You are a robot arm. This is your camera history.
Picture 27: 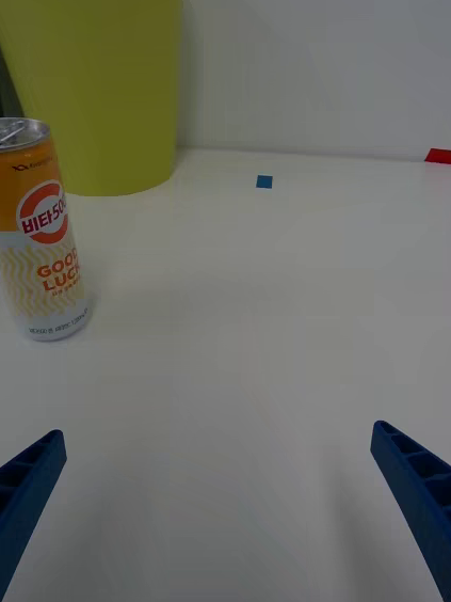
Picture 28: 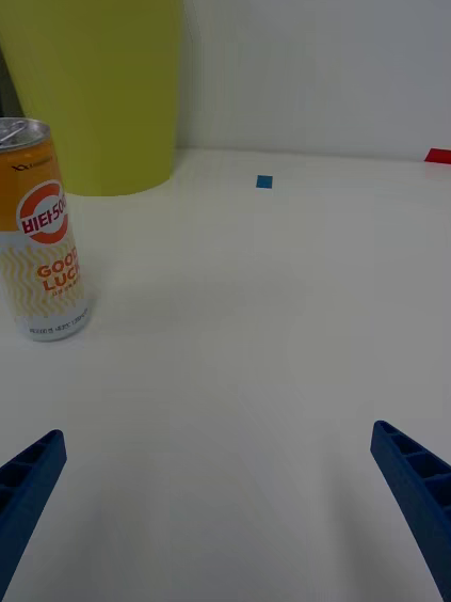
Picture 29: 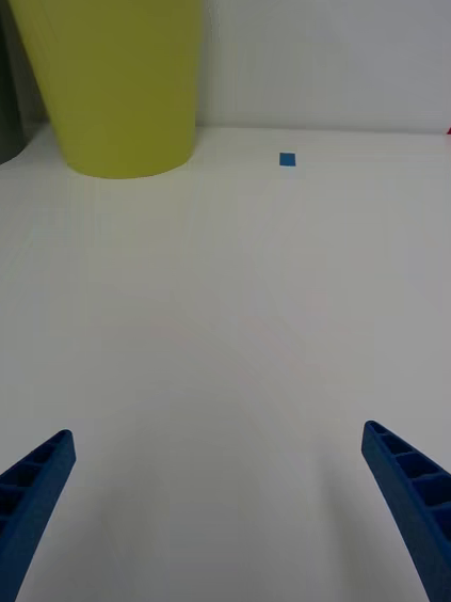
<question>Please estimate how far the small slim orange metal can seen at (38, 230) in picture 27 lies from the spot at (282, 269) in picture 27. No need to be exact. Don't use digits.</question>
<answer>twenty centimetres</answer>
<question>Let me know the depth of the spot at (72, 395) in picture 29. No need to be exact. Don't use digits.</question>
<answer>twenty-four centimetres</answer>
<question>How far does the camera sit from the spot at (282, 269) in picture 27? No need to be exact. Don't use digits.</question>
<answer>thirty-seven centimetres</answer>
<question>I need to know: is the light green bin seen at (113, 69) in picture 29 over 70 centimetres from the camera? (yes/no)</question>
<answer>no</answer>
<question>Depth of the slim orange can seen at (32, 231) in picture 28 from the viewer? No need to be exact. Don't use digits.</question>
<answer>twenty-three centimetres</answer>
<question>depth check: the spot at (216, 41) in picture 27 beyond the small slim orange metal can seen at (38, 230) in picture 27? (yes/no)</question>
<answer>yes</answer>
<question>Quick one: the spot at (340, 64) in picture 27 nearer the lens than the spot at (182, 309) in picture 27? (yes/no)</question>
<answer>no</answer>
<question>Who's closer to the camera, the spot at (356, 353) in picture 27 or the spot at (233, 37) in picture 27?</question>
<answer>the spot at (356, 353) in picture 27</answer>
